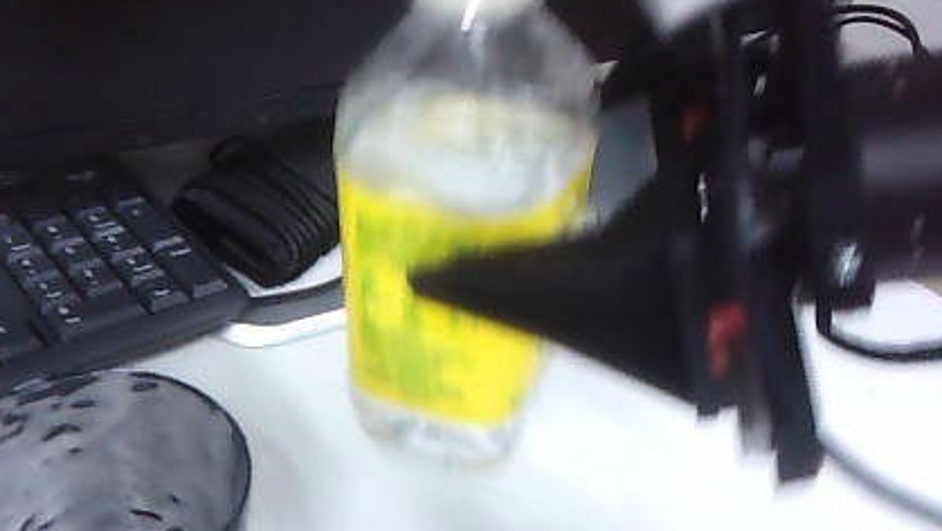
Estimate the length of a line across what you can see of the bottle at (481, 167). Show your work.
Physical size ≈ 6.4 cm
Edge pixels: (336, 142), (584, 186)
Apparent size = √((584 - 336)² + (186 - 142)²) = 252 px
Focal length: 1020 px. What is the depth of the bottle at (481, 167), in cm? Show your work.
Distance from the camera = focal length · physical size / apparent size = 1020 · 6.4 / 252 = 25.9 cm
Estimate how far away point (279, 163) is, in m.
0.502
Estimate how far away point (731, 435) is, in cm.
44.3
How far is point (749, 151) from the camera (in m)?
0.234
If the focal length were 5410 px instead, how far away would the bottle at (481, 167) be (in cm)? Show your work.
Distance from the camera = focal length · physical size / apparent size = 5410 · 6.4 / 252 = 137.4 cm
